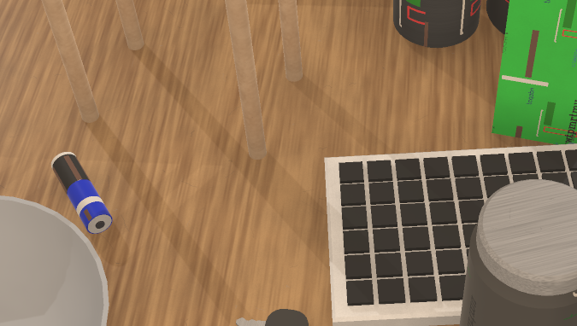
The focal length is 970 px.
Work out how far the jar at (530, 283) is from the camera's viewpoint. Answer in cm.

43.1 cm

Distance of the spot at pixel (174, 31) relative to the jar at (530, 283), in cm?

43.0 cm

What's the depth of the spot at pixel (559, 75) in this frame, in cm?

62.5 cm

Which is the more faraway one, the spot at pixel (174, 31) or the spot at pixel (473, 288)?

the spot at pixel (174, 31)

